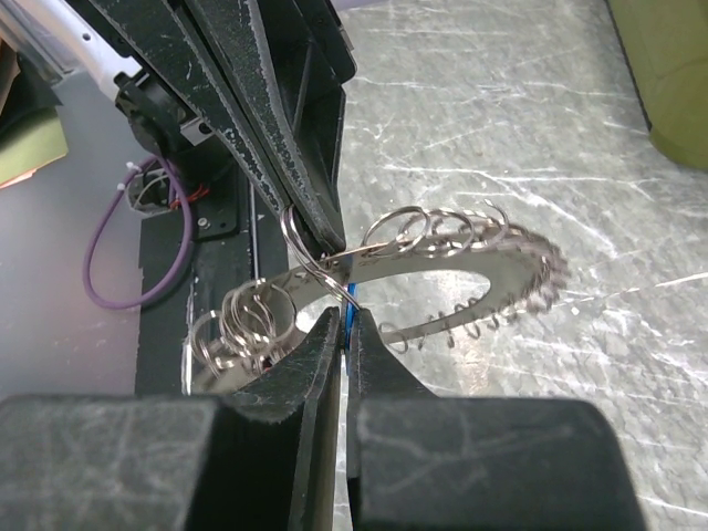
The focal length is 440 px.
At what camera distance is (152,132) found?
1.322 ft

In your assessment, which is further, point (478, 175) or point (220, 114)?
point (478, 175)

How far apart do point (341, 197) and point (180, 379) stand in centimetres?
24.5

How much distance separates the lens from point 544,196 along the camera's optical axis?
17.41 inches

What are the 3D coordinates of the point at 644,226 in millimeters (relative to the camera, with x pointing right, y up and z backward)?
(270, 35, -411)

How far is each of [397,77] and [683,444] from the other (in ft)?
1.577

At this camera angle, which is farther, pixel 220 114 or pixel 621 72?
pixel 621 72

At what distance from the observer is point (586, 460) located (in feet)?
0.100

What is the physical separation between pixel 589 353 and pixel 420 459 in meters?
0.389

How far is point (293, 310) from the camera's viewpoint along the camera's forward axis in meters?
0.158

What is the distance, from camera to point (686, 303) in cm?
37.3

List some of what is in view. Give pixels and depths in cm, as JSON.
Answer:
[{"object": "thin blue key", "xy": [350, 315], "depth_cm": 13.3}]

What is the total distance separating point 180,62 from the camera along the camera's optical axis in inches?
4.81

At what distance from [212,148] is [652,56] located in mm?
460

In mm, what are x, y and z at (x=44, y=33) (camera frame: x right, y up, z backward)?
(-459, 332, -623)

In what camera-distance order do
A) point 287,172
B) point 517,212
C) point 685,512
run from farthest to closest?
point 517,212, point 685,512, point 287,172

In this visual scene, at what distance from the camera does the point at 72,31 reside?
35.3cm

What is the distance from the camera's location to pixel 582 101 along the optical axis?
49.2 centimetres
